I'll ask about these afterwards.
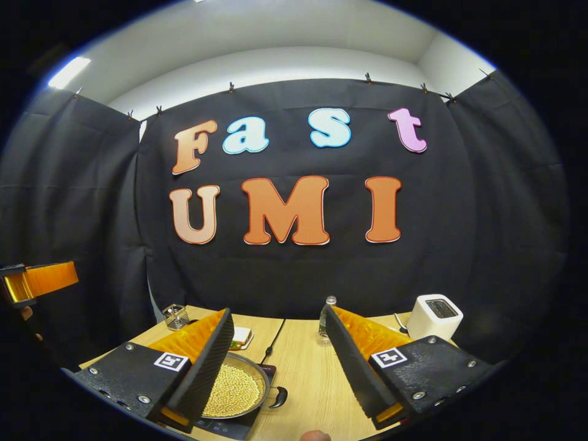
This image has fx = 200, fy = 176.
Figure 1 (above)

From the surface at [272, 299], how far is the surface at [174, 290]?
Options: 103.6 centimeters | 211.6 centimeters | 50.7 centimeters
50.7 centimeters
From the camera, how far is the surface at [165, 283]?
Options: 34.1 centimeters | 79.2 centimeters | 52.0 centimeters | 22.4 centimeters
79.2 centimeters
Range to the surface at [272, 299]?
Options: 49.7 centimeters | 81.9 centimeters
81.9 centimeters
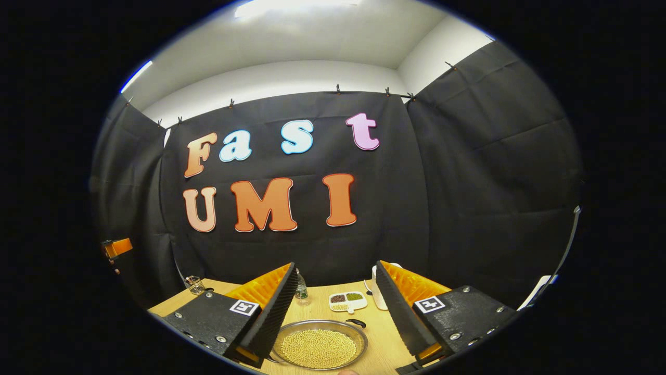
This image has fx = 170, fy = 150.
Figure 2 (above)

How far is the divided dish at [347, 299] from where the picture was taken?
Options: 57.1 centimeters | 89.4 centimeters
57.1 centimeters
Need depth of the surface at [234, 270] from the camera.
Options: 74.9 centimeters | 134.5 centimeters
74.9 centimeters
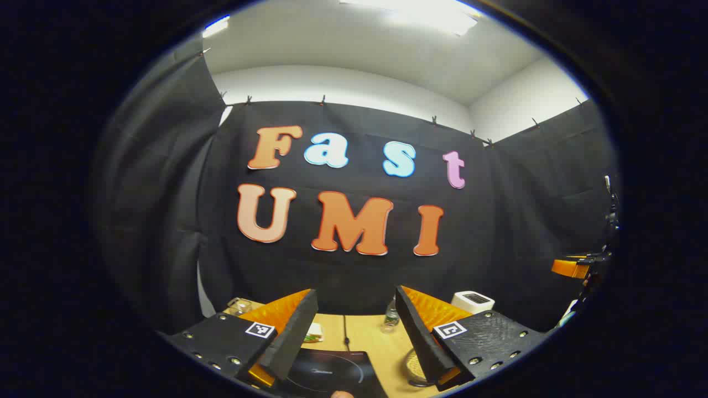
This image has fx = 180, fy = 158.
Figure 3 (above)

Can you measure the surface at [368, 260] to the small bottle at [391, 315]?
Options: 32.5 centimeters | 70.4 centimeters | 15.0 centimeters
32.5 centimeters
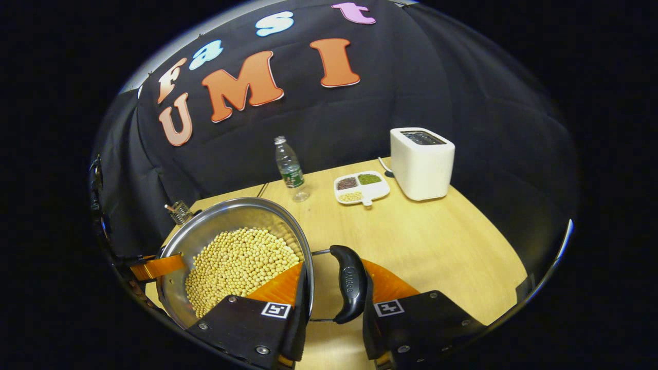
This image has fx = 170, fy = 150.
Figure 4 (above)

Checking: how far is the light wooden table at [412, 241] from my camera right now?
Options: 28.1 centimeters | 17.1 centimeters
28.1 centimeters
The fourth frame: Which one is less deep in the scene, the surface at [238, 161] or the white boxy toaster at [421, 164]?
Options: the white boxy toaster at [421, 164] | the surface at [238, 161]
the white boxy toaster at [421, 164]
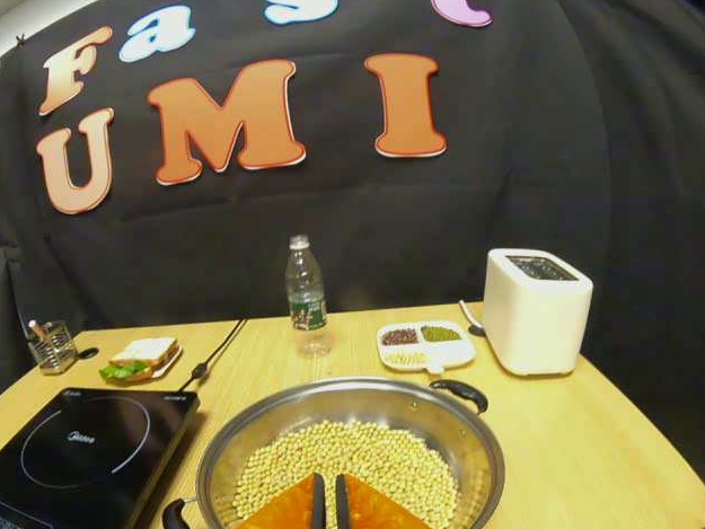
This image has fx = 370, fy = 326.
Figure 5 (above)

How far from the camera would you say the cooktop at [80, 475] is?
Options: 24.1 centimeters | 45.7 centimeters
24.1 centimeters
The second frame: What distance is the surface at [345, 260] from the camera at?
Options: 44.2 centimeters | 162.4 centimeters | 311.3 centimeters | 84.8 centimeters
84.8 centimeters
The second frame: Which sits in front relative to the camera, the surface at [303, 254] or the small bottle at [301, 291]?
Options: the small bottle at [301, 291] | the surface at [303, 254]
the small bottle at [301, 291]
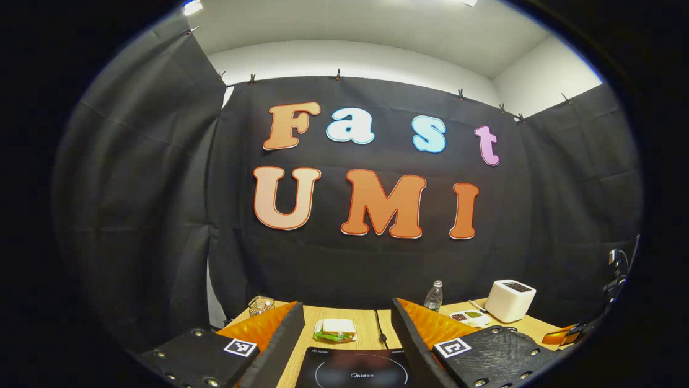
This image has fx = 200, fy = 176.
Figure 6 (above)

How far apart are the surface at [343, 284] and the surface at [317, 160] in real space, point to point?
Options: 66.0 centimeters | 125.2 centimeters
66.0 centimeters
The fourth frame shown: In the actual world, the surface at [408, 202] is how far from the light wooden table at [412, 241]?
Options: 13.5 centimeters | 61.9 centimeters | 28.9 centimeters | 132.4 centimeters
13.5 centimeters
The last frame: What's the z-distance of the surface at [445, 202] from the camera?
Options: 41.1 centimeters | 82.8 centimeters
82.8 centimeters
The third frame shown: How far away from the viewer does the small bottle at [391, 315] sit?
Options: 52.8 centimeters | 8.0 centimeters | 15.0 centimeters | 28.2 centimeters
52.8 centimeters
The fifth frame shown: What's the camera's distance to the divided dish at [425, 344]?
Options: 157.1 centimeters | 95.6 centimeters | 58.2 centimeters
58.2 centimeters
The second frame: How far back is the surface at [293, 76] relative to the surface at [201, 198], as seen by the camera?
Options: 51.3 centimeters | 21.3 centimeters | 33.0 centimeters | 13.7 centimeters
51.3 centimeters
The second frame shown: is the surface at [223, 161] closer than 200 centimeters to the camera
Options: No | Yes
Yes
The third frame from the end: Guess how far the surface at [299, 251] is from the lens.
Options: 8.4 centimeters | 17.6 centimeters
17.6 centimeters
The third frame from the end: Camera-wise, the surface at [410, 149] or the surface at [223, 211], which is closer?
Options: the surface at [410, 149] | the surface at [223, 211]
the surface at [223, 211]
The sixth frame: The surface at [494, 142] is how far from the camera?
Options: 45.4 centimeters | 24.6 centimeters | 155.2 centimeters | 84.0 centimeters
84.0 centimeters
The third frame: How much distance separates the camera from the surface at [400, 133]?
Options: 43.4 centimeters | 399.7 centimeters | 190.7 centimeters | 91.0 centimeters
91.0 centimeters
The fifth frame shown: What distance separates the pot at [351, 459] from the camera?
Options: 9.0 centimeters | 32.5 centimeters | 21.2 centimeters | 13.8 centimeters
32.5 centimeters
